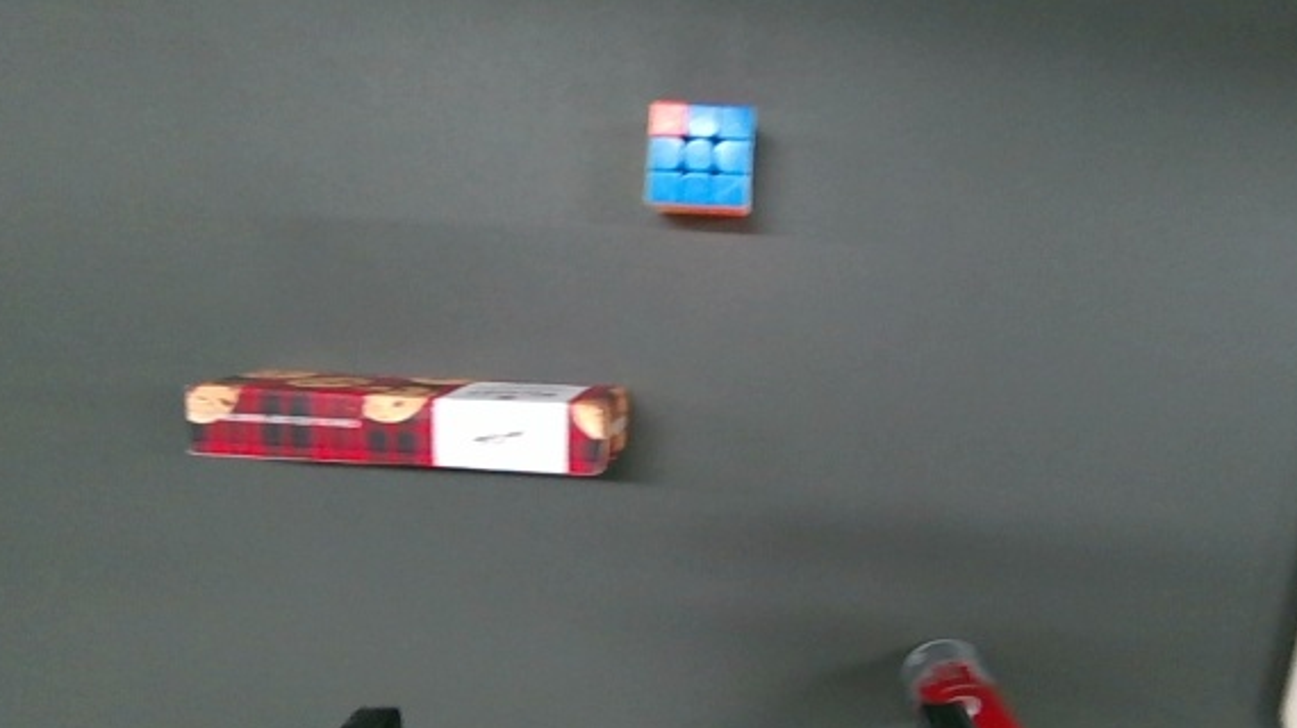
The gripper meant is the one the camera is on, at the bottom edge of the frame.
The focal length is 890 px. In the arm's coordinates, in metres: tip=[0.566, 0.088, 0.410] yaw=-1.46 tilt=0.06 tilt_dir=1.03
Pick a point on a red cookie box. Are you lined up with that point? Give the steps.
Red cookie box: at (406, 424)
Spot straight below the gripper: (728, 427)
Gap right in the image ≈ -0.174 m
Gap up in the image ≈ 0.013 m
Image right, in the arm's axes = (cos(yaw), sin(yaw)) = (cos(-1.46), sin(-1.46)) = (0.111, -0.994)
Image up, in the arm's axes = (-sin(yaw), cos(yaw)) = (0.994, 0.111)
Move = gap right × image right + gap up × image up = -0.174 × (0.111, -0.994) + 0.013 × (0.994, 0.111) = (-0.006, 0.174) m
New position = tip + move = (0.566, 0.088) + (-0.006, 0.174) = (0.560, 0.262) m
Distance to move = √((-0.006)² + 0.174²) = 0.174 m
Lined up (within 0.02 m)? 0.174 ≥ 0.02, so no
